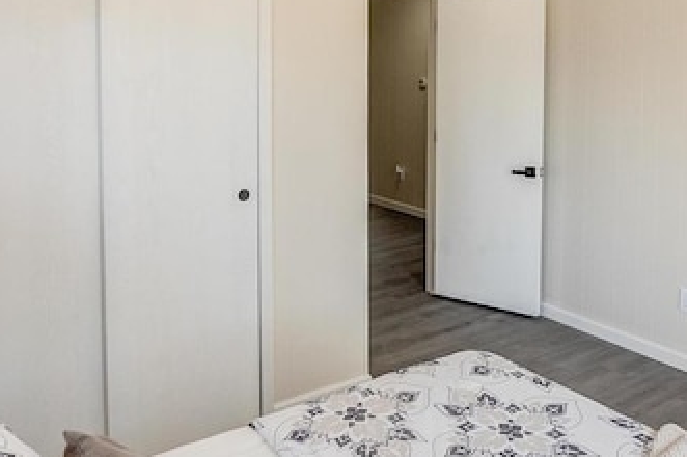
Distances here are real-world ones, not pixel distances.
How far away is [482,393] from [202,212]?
1448 mm

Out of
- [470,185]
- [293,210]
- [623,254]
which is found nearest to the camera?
[293,210]

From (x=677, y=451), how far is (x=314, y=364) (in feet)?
6.70

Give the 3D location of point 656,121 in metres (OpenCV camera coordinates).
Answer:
(1.66, -0.57, 3.70)

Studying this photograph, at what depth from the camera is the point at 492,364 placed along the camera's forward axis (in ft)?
8.05

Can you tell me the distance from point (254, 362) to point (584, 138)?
228cm

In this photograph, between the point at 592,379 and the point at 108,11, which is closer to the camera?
the point at 108,11

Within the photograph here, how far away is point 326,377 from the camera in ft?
11.6

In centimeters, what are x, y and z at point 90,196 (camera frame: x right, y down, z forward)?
(-92, -12, 292)

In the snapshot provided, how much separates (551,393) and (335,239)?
1504 millimetres

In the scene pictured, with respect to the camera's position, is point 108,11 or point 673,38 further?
point 673,38

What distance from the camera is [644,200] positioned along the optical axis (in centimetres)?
383

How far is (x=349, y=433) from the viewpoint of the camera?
2.02 metres

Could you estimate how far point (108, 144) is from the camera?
2.91 metres

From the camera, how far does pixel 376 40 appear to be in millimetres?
7962

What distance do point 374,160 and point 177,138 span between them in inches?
214

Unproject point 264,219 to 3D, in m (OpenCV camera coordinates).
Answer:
(-0.32, -0.04, 3.24)

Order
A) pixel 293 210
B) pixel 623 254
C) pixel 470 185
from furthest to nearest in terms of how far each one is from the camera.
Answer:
1. pixel 470 185
2. pixel 623 254
3. pixel 293 210

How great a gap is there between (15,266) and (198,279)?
0.65 metres

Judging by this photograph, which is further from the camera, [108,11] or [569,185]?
[569,185]

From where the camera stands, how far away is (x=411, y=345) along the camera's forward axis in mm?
4217

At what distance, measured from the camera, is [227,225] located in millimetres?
3182

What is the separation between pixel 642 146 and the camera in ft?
12.5
